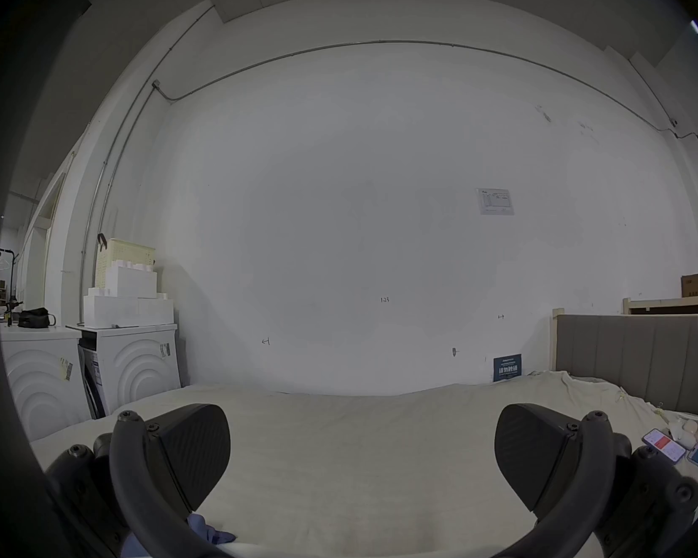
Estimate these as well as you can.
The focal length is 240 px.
Operator: Is the point at x=393, y=442 more remote from the camera than the point at x=458, y=243? Return a boolean.
Robot: False
Operator: From the camera's point of view, which is nearer: the point at x=209, y=465 or the point at x=488, y=181?
Robot: The point at x=209, y=465.
Operator: Estimate the distance between the camera and the point at x=252, y=276.
Robot: Roughly 127 centimeters.
Operator: Measure how far the point at x=458, y=243 and the point at x=393, y=442 are from each other.
Robot: Roughly 96 centimeters.
Operator: How far is the point at x=393, y=147 from where the picture was taken?
Robot: Roughly 124 centimeters.
Operator: how far is the point at x=488, y=181 from the point at x=168, y=336 in real life
Robot: Roughly 205 centimeters.
Operator: How far apart are the point at x=209, y=465 and the point at x=252, y=276 in real space, point to point?
Robot: Roughly 131 centimeters.
